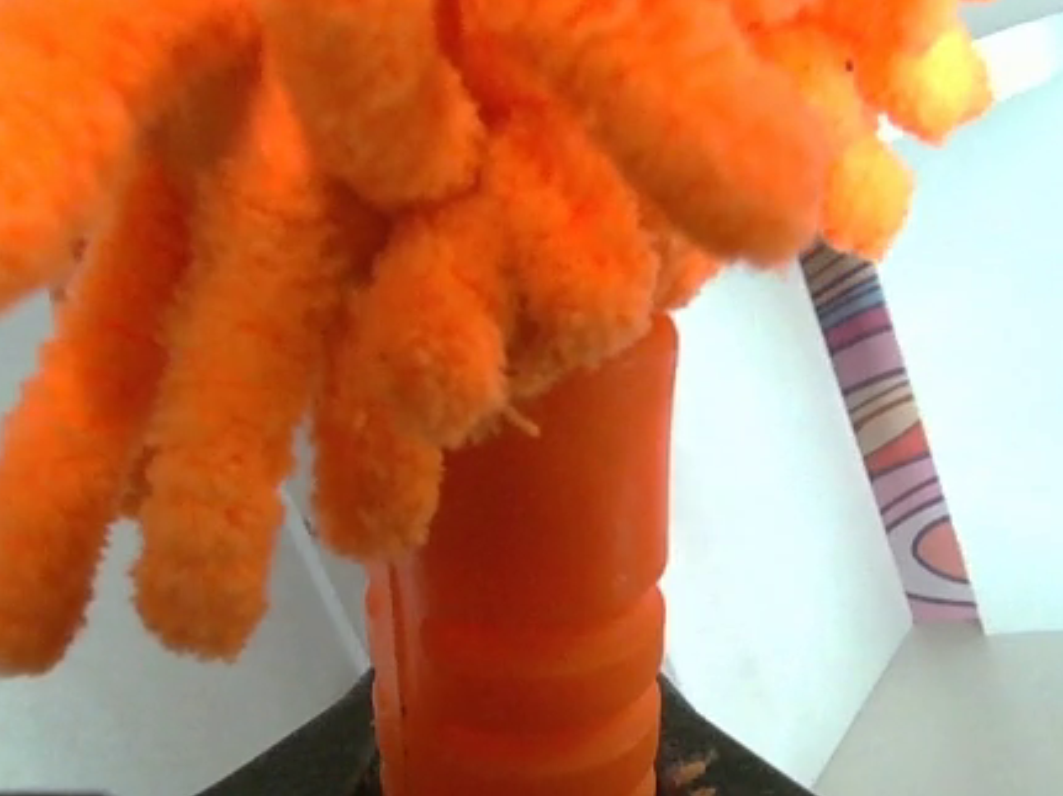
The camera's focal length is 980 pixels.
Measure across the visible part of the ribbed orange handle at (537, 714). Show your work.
Physical size ≈ 2.3 cm
Edge pixels: (375, 707), (658, 720)
Size in pixels = √((658 − 375)² + (720 − 707)²) = 283 px
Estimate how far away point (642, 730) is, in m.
0.078
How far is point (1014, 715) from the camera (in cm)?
30.0
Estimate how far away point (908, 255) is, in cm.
30.5
